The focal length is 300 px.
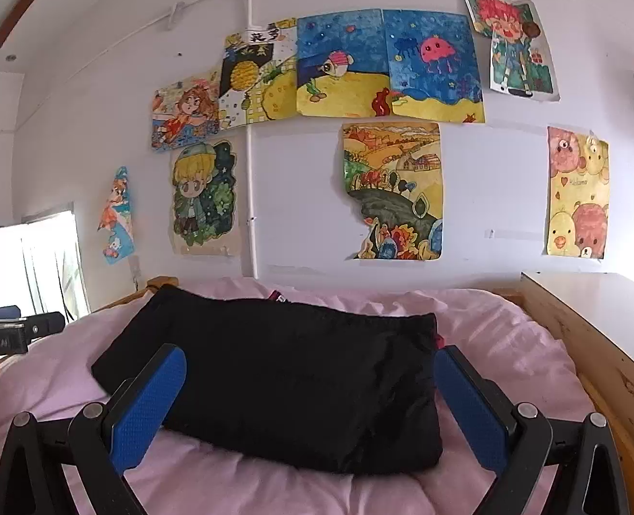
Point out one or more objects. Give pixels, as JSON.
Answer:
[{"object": "small tag", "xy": [277, 297]}]

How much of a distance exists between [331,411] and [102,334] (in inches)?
16.52

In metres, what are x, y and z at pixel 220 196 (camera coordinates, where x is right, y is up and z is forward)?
(-0.279, 0.179, 0.819)

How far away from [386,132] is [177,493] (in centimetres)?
78.7

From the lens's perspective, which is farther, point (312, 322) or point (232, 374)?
point (312, 322)

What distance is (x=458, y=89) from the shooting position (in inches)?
23.63

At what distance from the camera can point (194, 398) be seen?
0.308 m

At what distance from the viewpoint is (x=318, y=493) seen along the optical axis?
0.755 feet

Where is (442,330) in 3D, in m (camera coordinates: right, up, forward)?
(0.234, -0.135, 0.507)

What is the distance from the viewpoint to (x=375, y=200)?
0.725m

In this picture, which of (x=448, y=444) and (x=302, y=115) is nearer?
(x=448, y=444)

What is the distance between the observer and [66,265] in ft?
3.648

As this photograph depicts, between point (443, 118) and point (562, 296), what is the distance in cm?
49.9

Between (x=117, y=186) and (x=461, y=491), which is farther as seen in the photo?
(x=117, y=186)

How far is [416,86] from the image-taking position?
2.049 feet

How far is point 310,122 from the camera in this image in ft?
2.351

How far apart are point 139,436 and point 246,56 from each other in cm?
89.8

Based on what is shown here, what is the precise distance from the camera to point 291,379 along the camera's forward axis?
1.057ft
